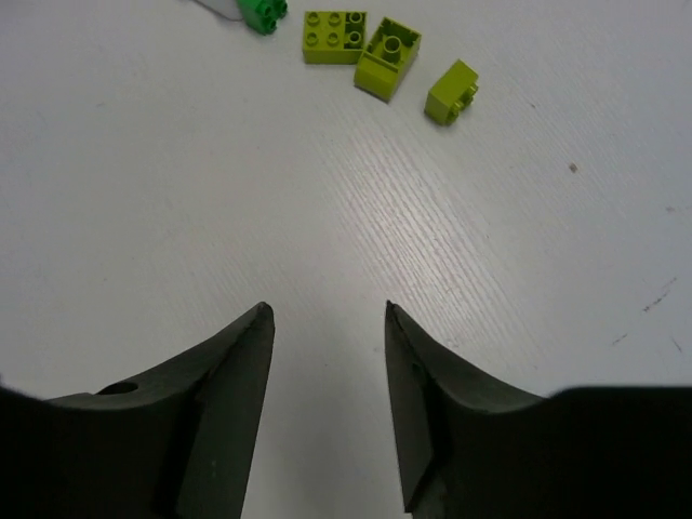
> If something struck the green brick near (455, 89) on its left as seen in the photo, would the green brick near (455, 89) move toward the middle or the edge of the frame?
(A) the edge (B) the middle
(A) the edge
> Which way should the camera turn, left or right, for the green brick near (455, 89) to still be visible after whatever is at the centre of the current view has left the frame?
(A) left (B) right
(B) right
